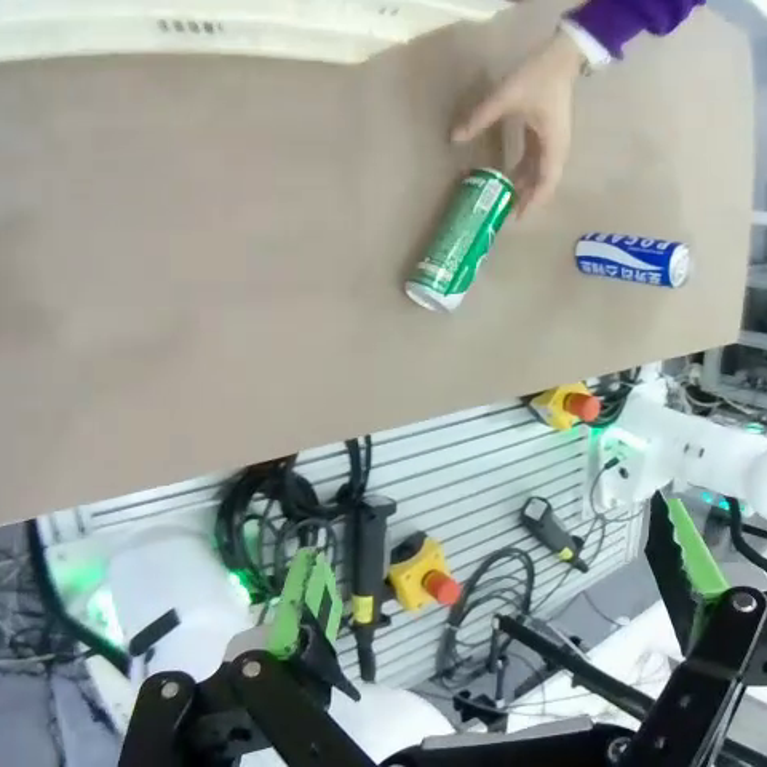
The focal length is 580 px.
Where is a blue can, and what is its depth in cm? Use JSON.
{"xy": [619, 256], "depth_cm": 61.2}
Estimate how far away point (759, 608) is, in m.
0.093
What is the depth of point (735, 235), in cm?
92.5
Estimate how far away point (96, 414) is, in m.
0.373
